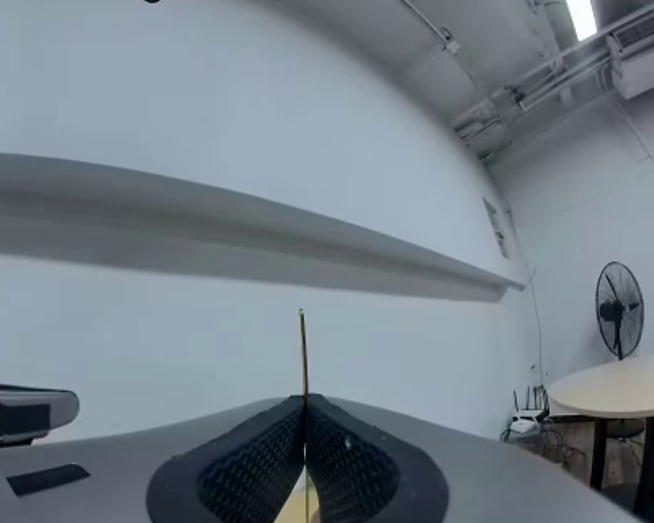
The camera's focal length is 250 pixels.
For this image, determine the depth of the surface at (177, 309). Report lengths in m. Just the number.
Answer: 0.492
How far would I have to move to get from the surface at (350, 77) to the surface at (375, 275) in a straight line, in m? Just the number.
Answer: 1.014
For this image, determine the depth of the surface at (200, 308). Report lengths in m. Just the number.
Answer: 0.528
